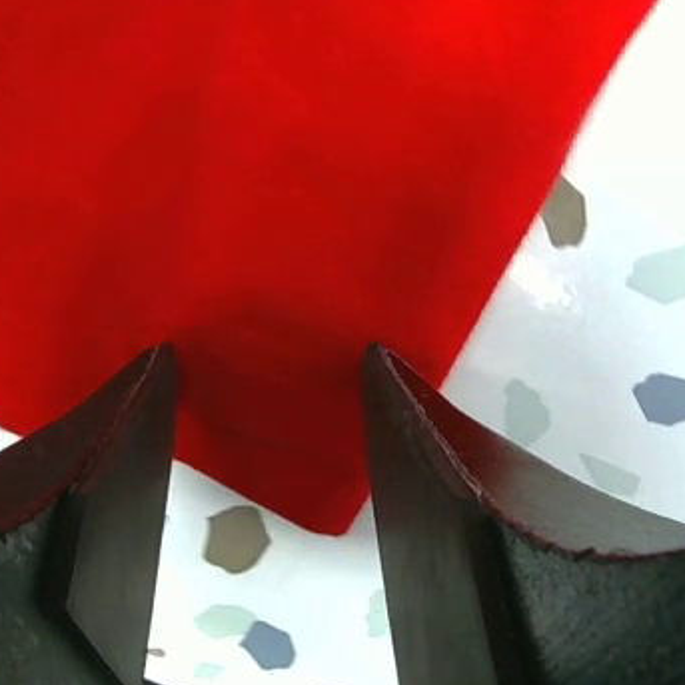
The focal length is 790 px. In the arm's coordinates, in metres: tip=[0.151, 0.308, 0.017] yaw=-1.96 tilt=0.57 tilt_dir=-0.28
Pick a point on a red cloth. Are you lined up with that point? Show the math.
Red cloth: pixel (20, 82)
Going straight down, the gripper lands at: (267, 362)
Error right in the picture ≈ -0.042 m
Error up in the picture ≈ 0.053 m
Picture right, in the arm's axes = (cos(yaw), sin(yaw)) = (cos(-1.96), sin(-1.96)) = (-0.379, -0.925)
Picture up, in the arm's axes = (-sin(yaw), cos(yaw)) = (0.925, -0.379)
Move = error right × picture right + error up × picture up = -0.042 × (-0.379, -0.925) + 0.053 × (0.925, -0.379) = (0.065, 0.019) m
New position = tip + move = (0.151, 0.308) + (0.065, 0.019) = (0.216, 0.327) m
Distance to move = √(0.065² + 0.019²) = 0.068 m
Lined up (within 0.02 m)? 0.068 ≥ 0.02, so no
